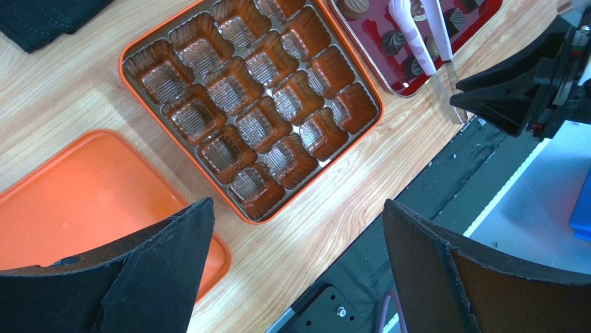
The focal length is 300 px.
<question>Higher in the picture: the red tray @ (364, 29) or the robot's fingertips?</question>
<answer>the red tray @ (364, 29)</answer>
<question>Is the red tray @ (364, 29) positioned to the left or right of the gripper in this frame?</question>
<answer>right</answer>
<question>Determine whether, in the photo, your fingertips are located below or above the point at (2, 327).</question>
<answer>above</answer>
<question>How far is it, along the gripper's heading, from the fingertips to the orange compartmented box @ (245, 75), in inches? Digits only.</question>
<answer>7</answer>
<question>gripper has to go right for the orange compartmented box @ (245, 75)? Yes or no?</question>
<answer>no</answer>
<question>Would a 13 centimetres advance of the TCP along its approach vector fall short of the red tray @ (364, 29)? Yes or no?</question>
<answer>yes</answer>
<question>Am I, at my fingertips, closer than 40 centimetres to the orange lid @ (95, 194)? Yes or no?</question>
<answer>yes</answer>
